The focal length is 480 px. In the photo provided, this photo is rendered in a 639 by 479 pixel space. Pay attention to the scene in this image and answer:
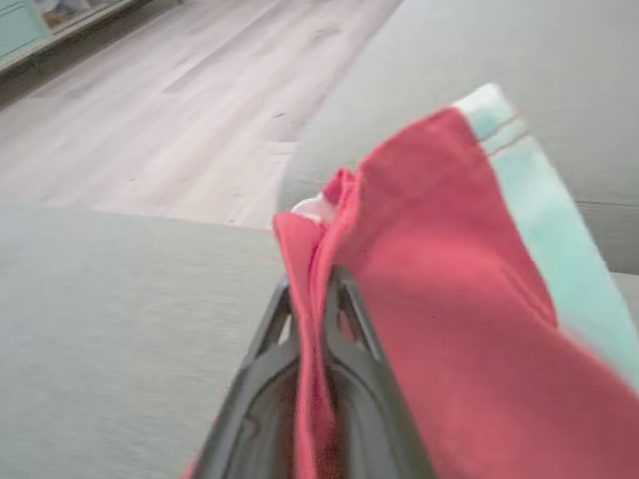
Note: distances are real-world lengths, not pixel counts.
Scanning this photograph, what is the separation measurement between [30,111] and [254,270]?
6.620 ft

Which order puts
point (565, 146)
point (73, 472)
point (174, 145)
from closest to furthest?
point (73, 472), point (565, 146), point (174, 145)

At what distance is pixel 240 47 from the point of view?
1.982m

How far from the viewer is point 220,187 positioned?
1.184 meters

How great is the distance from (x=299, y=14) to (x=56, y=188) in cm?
135.0

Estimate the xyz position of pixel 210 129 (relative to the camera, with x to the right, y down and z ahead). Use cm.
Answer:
(-32.4, -32.7, 143.6)

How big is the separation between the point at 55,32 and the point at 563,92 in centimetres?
235.6

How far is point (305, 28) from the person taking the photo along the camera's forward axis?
198.9cm

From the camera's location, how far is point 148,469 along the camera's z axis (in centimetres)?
22.3

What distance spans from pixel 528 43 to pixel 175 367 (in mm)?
530

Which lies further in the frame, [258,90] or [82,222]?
[258,90]

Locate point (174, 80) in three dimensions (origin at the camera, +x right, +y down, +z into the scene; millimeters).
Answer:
(-555, -611, 1843)

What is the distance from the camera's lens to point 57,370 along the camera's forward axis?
286 mm

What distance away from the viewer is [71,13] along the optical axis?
236.1 centimetres

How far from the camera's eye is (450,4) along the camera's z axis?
28.73 inches

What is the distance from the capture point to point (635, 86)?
456 millimetres

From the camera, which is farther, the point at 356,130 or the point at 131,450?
the point at 356,130

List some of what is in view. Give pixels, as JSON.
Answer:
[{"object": "garment", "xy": [455, 295]}]
